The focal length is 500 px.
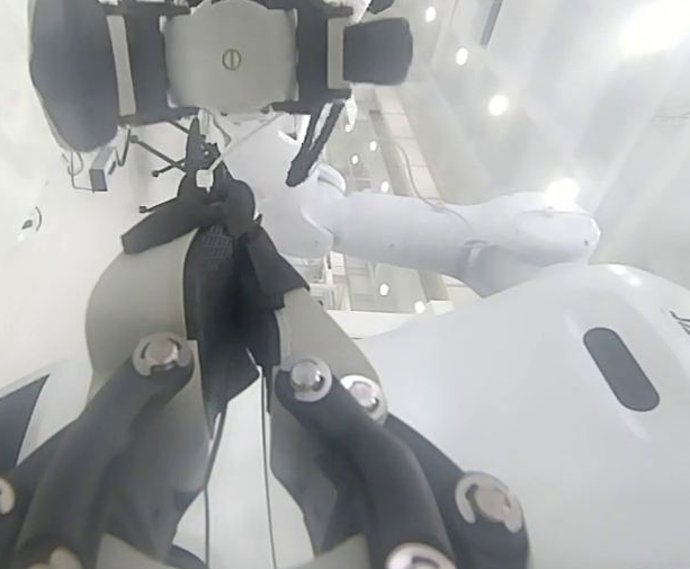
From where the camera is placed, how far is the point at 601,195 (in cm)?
464.5

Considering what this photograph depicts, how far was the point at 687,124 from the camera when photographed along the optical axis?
3.982 meters

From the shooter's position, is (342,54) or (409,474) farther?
(342,54)

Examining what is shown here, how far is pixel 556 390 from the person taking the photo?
0.421 m

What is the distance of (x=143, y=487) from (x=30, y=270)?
2.029 m

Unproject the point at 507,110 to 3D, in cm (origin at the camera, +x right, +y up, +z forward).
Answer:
(157.8, 181.3, 548.2)

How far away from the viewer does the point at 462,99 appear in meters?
5.967

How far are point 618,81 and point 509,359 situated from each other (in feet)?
15.476

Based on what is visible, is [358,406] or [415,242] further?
[415,242]

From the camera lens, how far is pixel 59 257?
196.8cm

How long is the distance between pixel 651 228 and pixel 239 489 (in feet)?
15.051

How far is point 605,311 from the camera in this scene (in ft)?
1.475

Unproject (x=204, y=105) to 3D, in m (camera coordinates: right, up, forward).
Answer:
(-0.065, 0.081, 0.212)

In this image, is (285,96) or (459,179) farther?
(459,179)

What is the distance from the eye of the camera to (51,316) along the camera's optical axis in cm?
192.9

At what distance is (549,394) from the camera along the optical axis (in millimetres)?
419

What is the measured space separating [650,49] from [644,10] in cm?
30.4

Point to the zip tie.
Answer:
(206,178)
